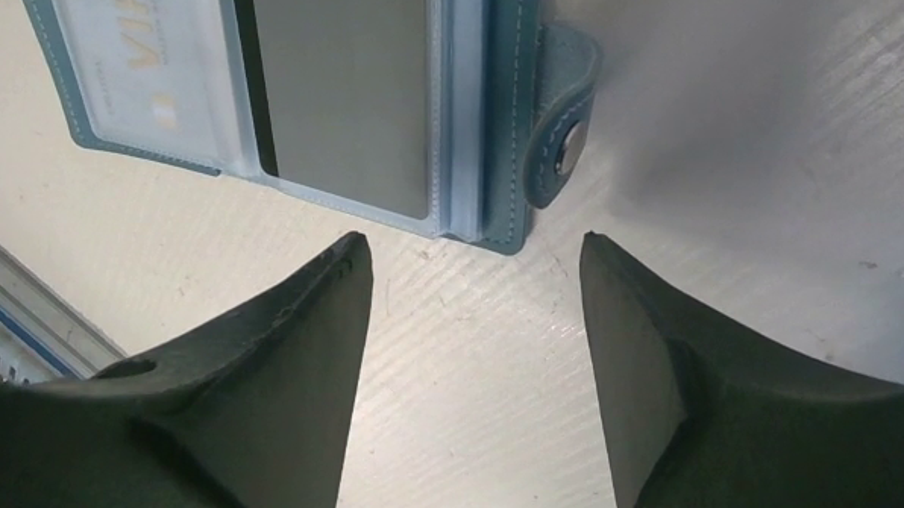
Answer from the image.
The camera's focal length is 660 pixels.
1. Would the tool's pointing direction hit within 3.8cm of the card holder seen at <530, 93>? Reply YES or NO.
YES
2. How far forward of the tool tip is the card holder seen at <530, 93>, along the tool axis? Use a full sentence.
Ignoring sideways offset, the card holder seen at <530, 93> is ahead of the fingertips along the tool axis by 1in.
